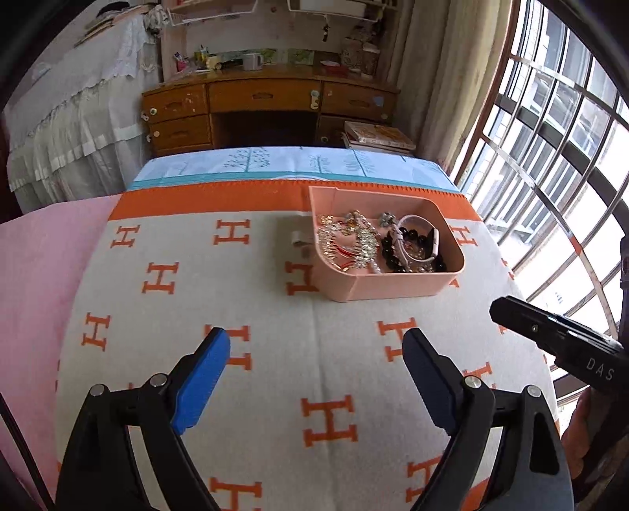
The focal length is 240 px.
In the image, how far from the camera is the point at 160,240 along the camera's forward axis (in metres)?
0.28

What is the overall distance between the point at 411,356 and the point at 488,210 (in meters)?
0.90

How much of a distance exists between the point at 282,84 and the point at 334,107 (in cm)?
24.9

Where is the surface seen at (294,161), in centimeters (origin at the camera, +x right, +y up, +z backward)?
(-3.4, 19.2, -41.2)

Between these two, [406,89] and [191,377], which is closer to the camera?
[191,377]

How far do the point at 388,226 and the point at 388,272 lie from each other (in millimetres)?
82

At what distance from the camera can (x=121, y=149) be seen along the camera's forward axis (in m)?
0.80

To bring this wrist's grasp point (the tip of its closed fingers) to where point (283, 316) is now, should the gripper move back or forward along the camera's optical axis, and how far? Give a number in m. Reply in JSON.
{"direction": "forward", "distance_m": 0.104}

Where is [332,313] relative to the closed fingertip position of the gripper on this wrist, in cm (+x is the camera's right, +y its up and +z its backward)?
(2.0, -1.3, -11.0)

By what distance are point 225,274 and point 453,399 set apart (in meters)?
0.24

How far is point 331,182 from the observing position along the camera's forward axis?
373 millimetres

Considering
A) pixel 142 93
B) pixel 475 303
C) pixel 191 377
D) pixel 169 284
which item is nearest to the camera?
pixel 191 377

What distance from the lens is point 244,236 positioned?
29.2cm

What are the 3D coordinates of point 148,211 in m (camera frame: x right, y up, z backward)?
(-0.257, 0.087, -0.307)

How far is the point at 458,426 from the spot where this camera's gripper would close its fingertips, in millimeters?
91

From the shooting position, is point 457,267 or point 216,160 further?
point 216,160

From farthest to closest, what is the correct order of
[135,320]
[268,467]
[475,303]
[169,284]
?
[475,303] → [169,284] → [135,320] → [268,467]

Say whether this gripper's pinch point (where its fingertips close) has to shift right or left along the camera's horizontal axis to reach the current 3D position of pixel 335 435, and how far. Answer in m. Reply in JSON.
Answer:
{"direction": "right", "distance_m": 0.020}

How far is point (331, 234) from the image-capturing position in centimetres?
28.0

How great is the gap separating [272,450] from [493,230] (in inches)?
69.83

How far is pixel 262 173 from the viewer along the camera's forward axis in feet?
1.25

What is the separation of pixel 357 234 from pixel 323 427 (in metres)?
0.21

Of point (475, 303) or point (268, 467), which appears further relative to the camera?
point (475, 303)

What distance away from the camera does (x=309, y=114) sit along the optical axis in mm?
1042

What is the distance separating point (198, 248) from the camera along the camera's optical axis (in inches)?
10.80

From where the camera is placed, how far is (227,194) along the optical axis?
338mm

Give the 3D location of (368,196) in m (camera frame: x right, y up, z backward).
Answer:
(0.072, 0.091, -0.297)
